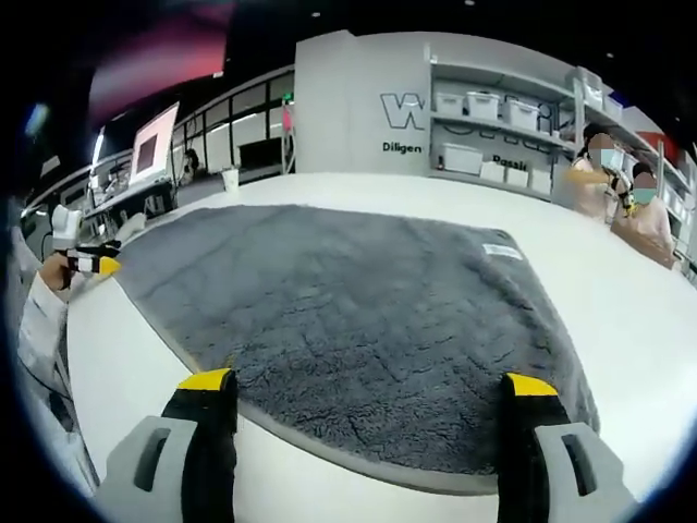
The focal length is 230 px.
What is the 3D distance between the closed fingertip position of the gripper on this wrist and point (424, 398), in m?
0.034

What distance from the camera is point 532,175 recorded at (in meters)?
1.723

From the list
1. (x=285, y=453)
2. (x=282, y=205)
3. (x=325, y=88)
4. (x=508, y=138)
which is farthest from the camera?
(x=325, y=88)

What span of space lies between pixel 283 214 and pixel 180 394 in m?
0.368

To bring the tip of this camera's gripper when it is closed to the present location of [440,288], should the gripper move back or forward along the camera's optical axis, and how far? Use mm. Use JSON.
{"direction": "forward", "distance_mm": 64}

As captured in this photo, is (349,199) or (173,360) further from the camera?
(349,199)

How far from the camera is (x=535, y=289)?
0.179 m

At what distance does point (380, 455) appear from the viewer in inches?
3.04

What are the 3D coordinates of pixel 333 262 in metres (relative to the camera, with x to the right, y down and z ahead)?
(-0.027, -0.010, 0.233)

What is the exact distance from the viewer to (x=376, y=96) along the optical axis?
2154 mm

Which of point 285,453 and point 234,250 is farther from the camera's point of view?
point 234,250

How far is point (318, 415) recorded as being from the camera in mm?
96

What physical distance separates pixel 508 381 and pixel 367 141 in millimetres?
2882

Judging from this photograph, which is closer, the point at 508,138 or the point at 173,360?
the point at 173,360

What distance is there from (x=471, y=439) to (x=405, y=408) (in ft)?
0.125

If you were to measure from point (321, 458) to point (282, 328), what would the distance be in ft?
0.305

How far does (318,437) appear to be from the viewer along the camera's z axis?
0.279 ft

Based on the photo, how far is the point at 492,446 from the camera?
7.0cm

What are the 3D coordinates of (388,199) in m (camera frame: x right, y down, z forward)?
(0.063, -0.163, 0.505)

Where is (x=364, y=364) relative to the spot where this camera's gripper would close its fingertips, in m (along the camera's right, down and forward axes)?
(-0.009, -0.002, -0.003)

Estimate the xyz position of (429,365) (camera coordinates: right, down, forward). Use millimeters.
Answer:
(40, 55, 122)

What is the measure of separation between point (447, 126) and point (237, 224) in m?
2.605

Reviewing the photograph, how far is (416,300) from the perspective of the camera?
179 millimetres

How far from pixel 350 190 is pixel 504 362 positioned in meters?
0.595

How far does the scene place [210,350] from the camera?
0.126 metres

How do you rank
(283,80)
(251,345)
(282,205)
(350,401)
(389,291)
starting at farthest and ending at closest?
1. (283,80)
2. (282,205)
3. (389,291)
4. (251,345)
5. (350,401)

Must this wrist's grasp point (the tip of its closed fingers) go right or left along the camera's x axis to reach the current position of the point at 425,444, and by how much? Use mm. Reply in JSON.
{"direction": "right", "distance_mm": 18}
